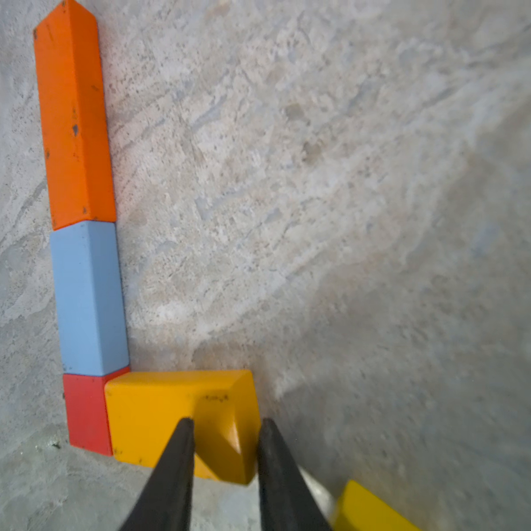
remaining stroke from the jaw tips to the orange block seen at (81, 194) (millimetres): 58
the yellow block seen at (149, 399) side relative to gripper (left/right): left
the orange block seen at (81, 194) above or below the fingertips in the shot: above
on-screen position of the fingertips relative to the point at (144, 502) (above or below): above
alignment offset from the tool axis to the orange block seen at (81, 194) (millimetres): left by 62 and up by 58
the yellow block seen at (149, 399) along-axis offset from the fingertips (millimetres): 13
